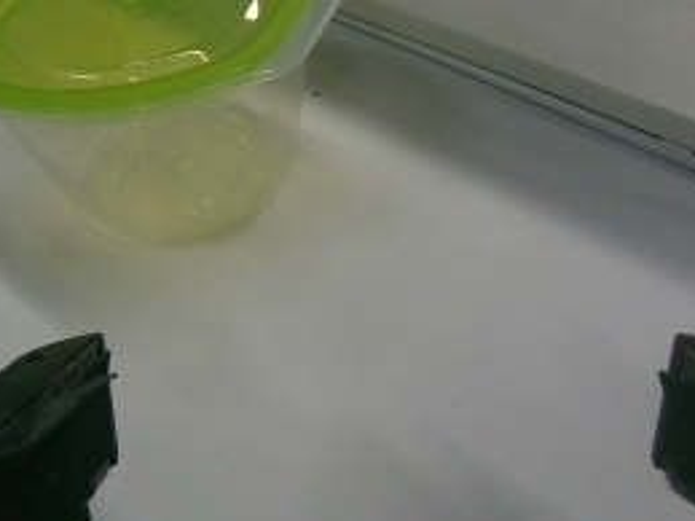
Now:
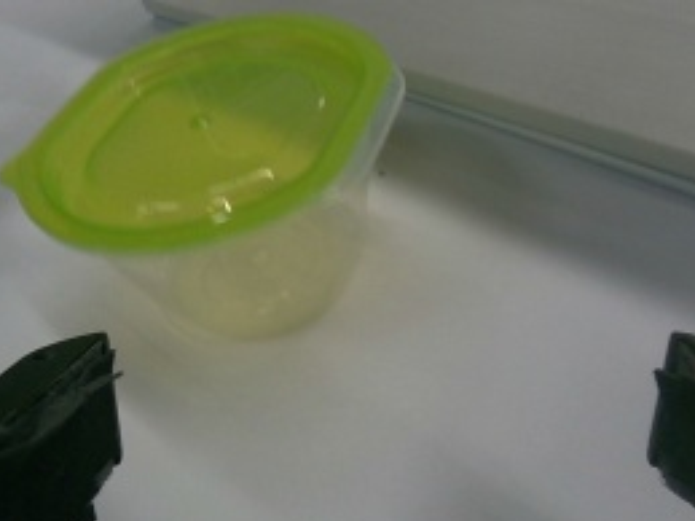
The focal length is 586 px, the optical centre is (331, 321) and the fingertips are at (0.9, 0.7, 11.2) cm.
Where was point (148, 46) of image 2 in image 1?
out of view
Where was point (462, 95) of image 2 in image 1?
[398, 20]
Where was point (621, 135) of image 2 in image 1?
[552, 70]
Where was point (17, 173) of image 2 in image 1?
out of view
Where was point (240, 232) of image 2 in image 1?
[161, 104]
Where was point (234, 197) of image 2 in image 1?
[158, 69]
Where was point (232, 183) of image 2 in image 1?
[156, 59]
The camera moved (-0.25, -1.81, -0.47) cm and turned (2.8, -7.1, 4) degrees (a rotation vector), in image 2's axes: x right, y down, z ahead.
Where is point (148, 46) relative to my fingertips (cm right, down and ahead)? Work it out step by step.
Match in image 1: out of view, so can't triangulate
Depth ≈ 19.4 cm
Right of the camera = (x - centre x) · depth / focal length = (148 - 331) · 19.4 / 586 = -6.1 cm
Down from the camera = (y - centre y) · depth / focal length = (46 - 321) · 19.4 / 586 = -9.1 cm
From the fingertips = (right, down, depth) - fingertips = (-6.1, -9.1, 19.4) - (0.9, 0.7, 11.2) = (-7.0, -9.8, 8.2) cm
Would the fingertips close on that exact spot? no
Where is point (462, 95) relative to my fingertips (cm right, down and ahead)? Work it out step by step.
Match in image 1: (398, 20)
Lens distortion: small
With the camera's turn undone = (398, 20) rotated by (-2.8, 7.1, -4) degrees = (450, 43)
Disparity in y = 43 - 95 = -52 px
Pixels from centre = 43 - 321 = -278 px
Depth = (focal length · move down - pixels from centre · move ahead) / disparity = (586 · (-1.81) - (-278) · (-0.47)) / (-52) = (-1060.66 - 130.66) / (-52) = -1191.32 / (-52) = 22.9 cm
Right of the camera = (x - centre x) · depth / focal length = (462 - 331) · 22.9 / 586 = 5.1 cm
Down from the camera = (y - centre y) · depth / focal length = (95 - 321) · 22.9 / 586 = -8.8 cm
From the fingertips = (right, down, depth) - fingertips = (5.1, -8.8, 22.9) - (0.9, 0.7, 11.2) = (4.2, -9.5, 11.7) cm
Would the fingertips close on that exact spot? no
